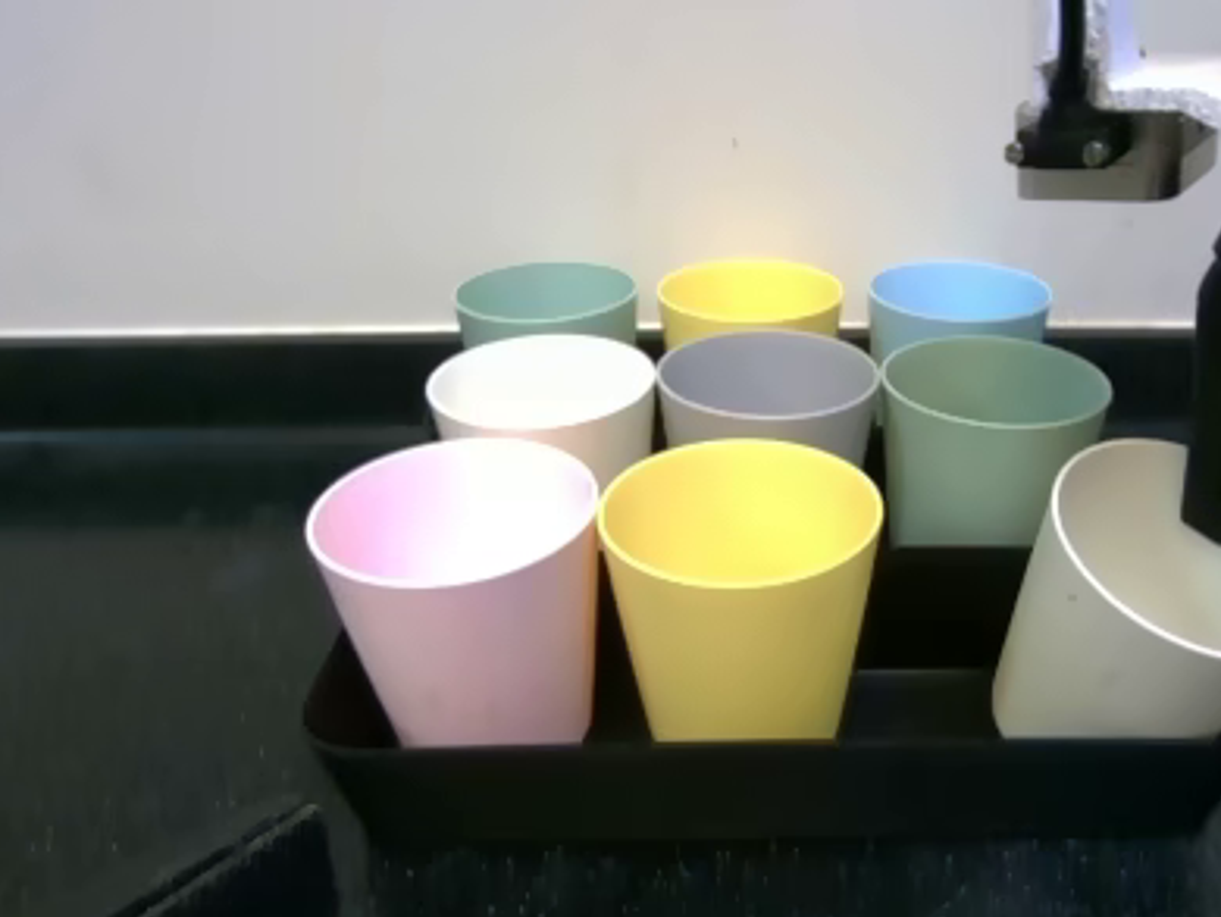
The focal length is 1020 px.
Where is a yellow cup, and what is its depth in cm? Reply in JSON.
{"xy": [743, 514], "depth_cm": 30.5}
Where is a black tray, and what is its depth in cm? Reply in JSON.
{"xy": [918, 777], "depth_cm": 26.9}
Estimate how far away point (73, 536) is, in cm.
42.2
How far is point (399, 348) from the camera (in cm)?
47.5
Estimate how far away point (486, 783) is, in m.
0.265
